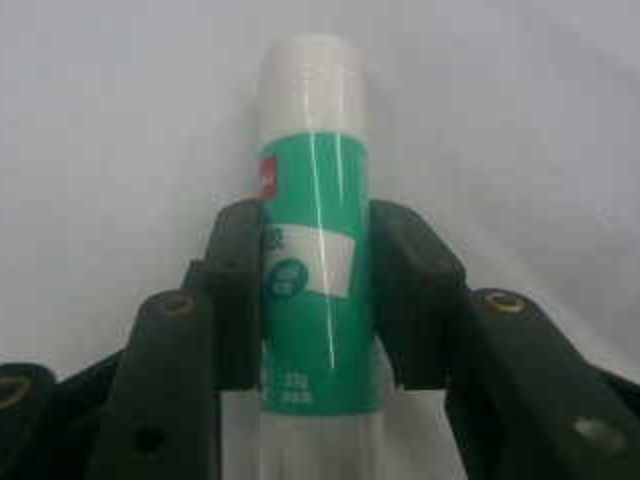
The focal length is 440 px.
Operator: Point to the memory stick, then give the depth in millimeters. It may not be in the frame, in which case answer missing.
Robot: missing
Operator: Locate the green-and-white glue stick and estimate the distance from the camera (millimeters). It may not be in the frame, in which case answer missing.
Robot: (315, 271), 75 millimeters
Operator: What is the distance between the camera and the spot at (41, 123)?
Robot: 114 millimeters
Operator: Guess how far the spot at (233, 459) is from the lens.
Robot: 95 millimeters
